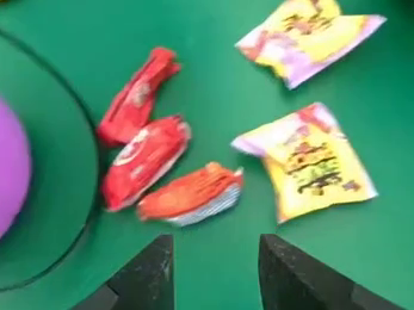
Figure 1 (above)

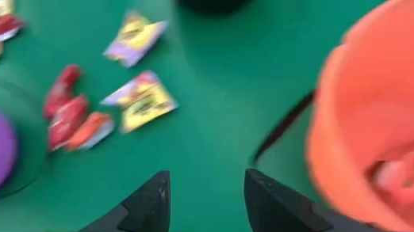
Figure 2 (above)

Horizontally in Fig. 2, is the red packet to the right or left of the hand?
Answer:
left
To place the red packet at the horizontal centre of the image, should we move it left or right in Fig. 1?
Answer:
right
